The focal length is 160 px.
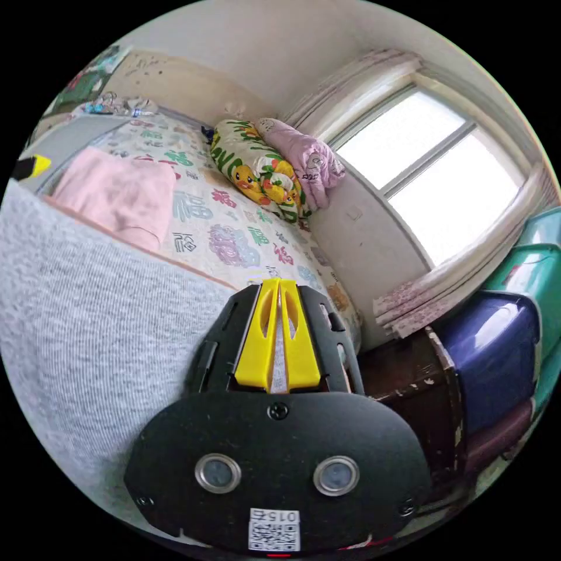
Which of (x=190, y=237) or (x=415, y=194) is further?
(x=415, y=194)

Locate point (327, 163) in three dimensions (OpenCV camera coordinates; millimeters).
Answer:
(335, -858, 968)

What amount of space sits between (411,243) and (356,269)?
1.478 ft

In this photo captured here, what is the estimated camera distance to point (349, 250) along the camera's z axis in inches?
48.10

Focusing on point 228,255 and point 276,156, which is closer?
point 228,255

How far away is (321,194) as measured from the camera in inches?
47.29

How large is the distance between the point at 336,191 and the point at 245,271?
3.672 ft

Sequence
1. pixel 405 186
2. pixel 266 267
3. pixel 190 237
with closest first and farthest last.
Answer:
1. pixel 190 237
2. pixel 266 267
3. pixel 405 186

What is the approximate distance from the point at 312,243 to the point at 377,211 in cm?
57.5

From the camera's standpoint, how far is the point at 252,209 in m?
0.940

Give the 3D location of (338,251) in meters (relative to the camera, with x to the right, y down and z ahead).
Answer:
(0.470, -0.263, 1.289)

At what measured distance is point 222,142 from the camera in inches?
37.22

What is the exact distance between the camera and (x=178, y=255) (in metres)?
0.455

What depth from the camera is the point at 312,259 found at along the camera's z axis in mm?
1150

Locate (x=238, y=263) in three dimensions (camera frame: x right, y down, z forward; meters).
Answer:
(-0.163, -0.077, 0.625)

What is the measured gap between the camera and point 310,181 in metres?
1.058

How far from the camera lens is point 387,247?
39.66 inches

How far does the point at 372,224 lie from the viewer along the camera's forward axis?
1.070m

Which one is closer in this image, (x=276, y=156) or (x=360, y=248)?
(x=276, y=156)

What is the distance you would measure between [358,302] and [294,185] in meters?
0.983

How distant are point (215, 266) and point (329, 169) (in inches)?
43.61

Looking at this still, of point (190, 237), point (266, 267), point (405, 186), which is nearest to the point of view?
point (190, 237)

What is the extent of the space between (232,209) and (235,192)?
0.722 ft
